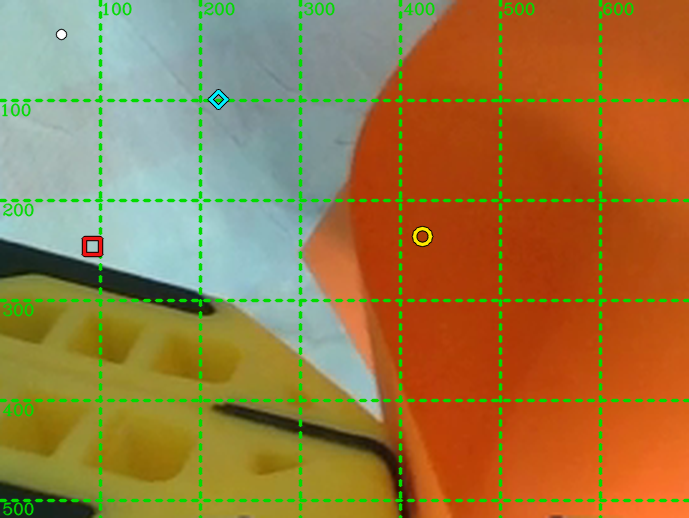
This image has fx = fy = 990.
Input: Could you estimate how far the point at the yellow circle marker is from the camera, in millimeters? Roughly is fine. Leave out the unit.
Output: 158
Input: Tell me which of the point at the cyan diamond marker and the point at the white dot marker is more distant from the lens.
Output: point at the white dot marker
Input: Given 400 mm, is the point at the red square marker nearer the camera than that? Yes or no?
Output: yes
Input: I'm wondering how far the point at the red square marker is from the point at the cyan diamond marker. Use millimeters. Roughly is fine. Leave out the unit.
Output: 131
